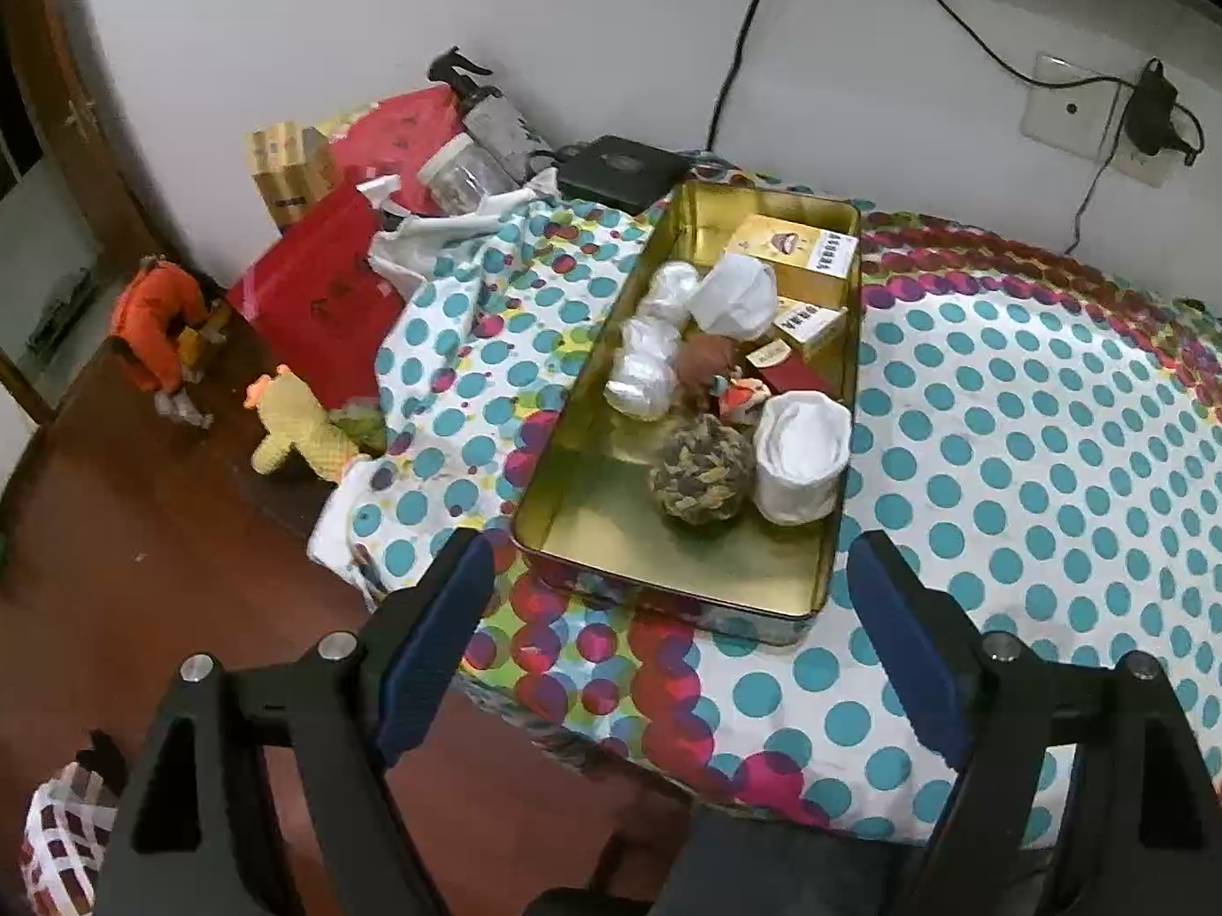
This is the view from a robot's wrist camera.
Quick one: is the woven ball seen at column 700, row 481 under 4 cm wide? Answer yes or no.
No.

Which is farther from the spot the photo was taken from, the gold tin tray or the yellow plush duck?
The yellow plush duck.

